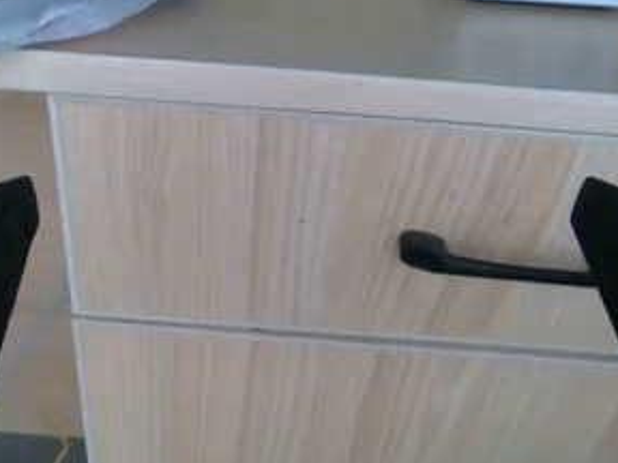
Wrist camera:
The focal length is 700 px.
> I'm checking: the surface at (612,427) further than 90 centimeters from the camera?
No.
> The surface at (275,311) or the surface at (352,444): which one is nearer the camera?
The surface at (275,311).
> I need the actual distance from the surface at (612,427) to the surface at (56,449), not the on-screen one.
91.5 centimeters.
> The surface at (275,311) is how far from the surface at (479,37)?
16.5 centimeters.
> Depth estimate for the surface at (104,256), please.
33.2 centimeters.
